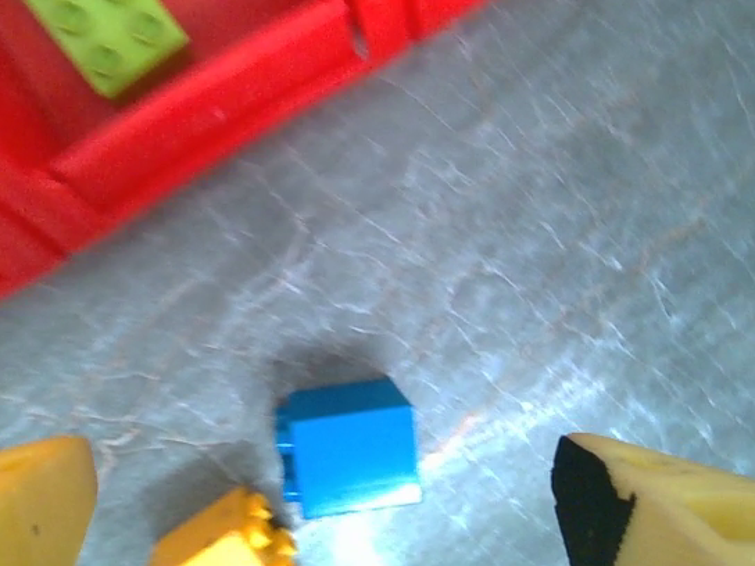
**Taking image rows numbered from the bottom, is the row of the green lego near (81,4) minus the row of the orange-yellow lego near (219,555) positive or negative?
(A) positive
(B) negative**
A

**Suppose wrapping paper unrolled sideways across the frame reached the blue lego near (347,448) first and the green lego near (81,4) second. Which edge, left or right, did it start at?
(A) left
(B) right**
B

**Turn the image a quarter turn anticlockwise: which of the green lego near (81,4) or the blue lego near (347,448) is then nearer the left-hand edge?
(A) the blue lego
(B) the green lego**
B

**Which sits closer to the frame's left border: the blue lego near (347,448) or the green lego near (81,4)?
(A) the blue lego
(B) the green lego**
B

